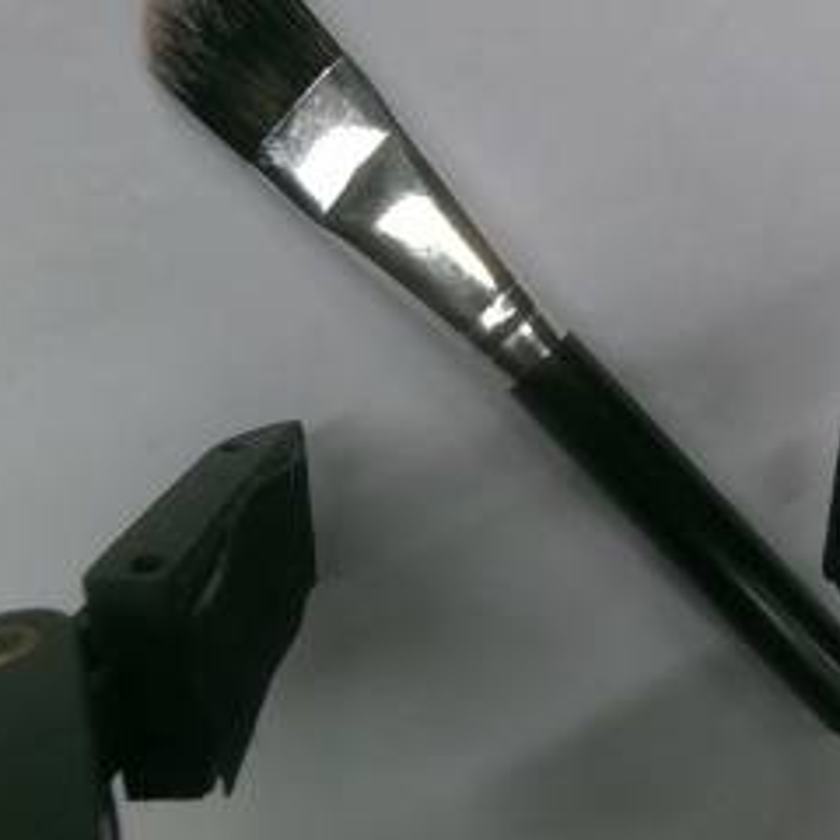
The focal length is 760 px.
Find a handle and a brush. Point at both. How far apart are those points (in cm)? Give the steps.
Handle: pixel (593, 418), depth ≈ 10.4 cm
Brush: pixel (246, 61), depth ≈ 9.8 cm
Offset across the image ≈ 6.5 cm
Depth offset = 10.4 - 9.8 = 0.6 cm
Straight-line distance = sqrt(offset across the image^2 + depth offset^2) = sqrt(6.5^2 + 0.6^2) = 6.5 cm
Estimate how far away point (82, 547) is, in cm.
11.0
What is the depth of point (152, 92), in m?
0.104
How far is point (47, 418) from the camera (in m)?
0.108
